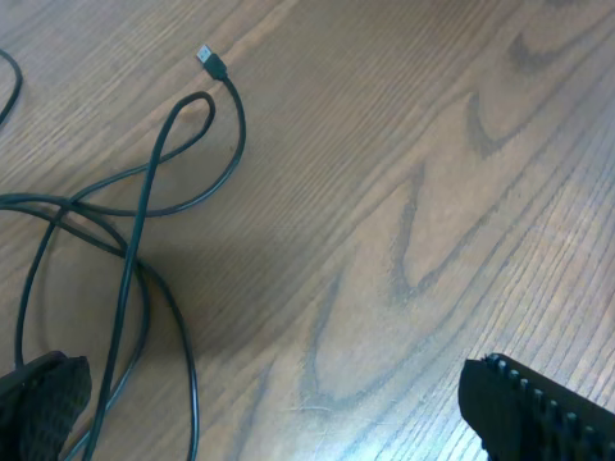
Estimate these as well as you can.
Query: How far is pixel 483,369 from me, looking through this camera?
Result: Approx. 8.8 centimetres
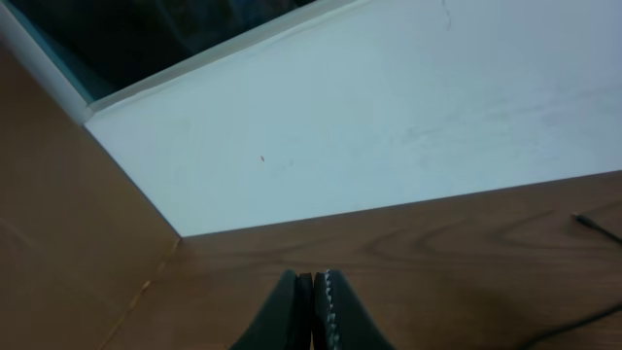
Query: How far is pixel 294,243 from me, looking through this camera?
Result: Approx. 63.1 centimetres
